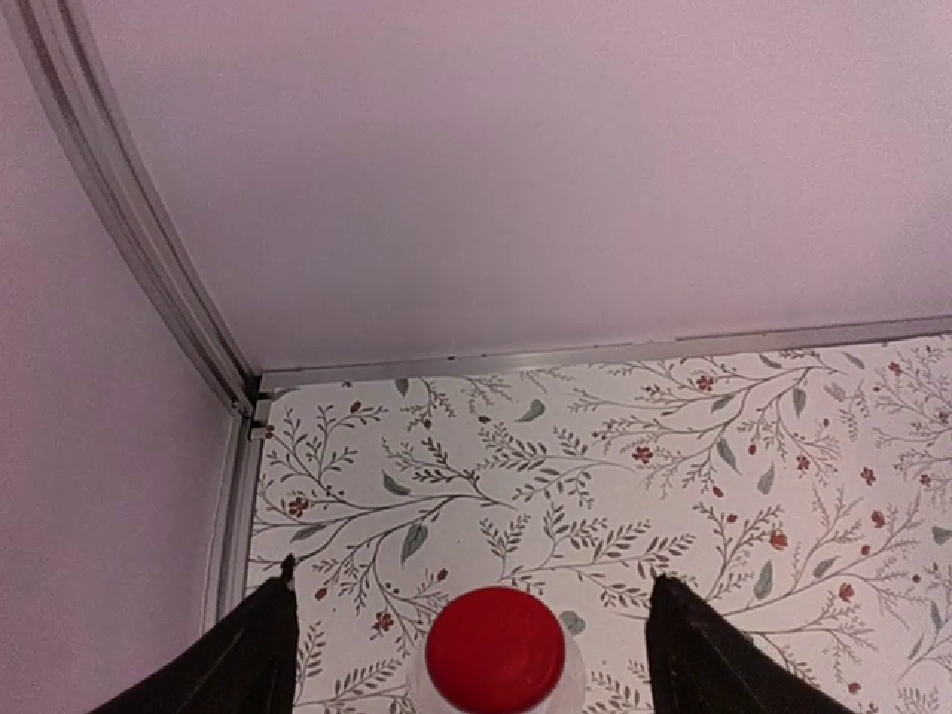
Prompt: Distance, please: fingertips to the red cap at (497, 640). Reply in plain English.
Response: From the end effector fingertips to the red cap at (497, 640) it is 0.016 meters.

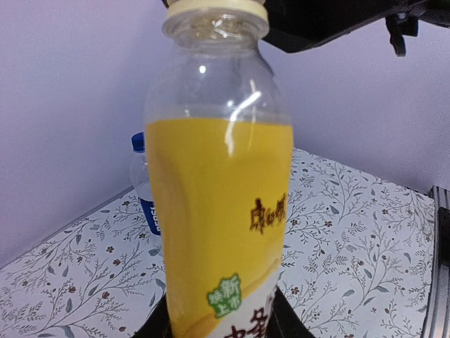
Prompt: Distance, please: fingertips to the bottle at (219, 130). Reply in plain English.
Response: From the end effector fingertips to the bottle at (219, 130) it is 0.075 meters.

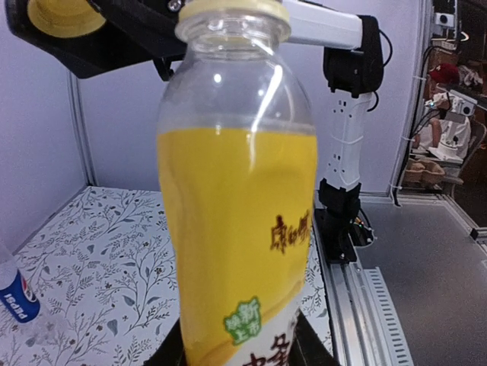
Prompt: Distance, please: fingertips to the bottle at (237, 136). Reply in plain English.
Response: From the end effector fingertips to the bottle at (237, 136) it is 0.076 meters.

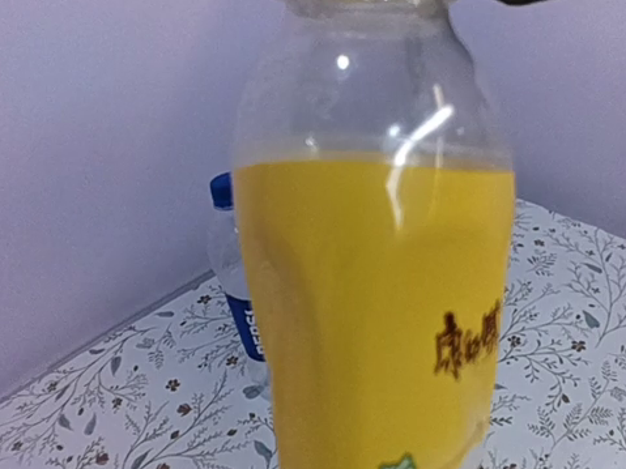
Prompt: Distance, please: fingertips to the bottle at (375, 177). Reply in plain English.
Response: From the end effector fingertips to the bottle at (375, 177) it is 0.076 meters.

